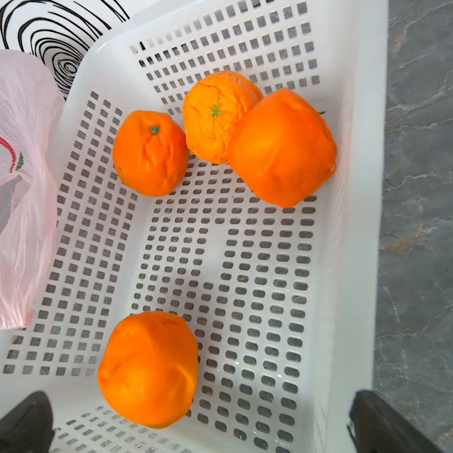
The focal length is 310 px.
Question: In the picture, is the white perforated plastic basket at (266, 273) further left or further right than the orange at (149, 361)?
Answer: right

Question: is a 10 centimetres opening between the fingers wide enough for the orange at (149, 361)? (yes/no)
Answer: Yes.

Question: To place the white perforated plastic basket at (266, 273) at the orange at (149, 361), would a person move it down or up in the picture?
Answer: down

